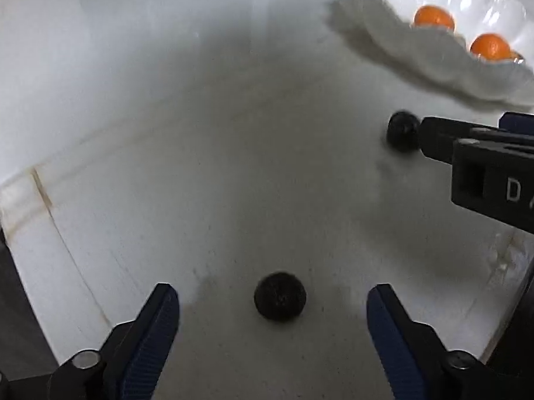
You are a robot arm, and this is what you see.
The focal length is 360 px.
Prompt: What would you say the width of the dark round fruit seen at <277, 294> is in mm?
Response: About 22 mm across.

